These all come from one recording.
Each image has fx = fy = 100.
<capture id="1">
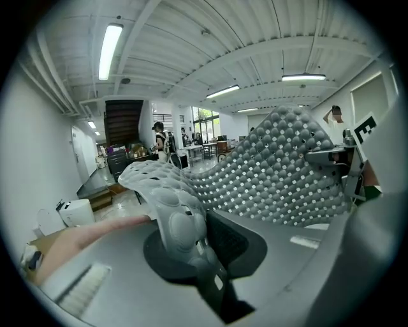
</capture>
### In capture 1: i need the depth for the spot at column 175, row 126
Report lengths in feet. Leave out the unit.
10.5

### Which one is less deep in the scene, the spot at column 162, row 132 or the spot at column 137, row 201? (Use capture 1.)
spot at column 137, row 201

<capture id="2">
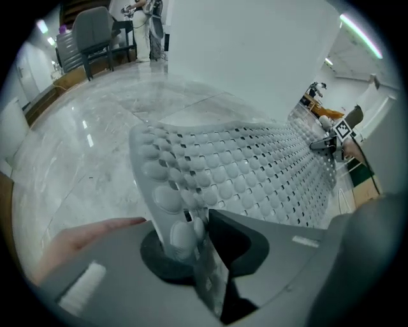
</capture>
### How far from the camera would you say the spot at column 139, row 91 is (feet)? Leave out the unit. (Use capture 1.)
6.5

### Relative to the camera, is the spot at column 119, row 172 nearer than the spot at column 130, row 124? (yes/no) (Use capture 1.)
Yes

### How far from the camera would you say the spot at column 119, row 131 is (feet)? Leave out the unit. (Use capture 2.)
0.6

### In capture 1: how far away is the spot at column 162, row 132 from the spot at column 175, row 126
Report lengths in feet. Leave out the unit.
3.9

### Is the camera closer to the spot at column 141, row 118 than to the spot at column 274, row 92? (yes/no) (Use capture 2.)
Yes

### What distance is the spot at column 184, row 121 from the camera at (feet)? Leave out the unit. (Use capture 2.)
0.7

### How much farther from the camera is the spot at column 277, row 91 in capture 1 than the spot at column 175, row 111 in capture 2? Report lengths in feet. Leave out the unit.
8.1

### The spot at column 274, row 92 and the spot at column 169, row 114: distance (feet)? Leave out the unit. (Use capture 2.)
1.3

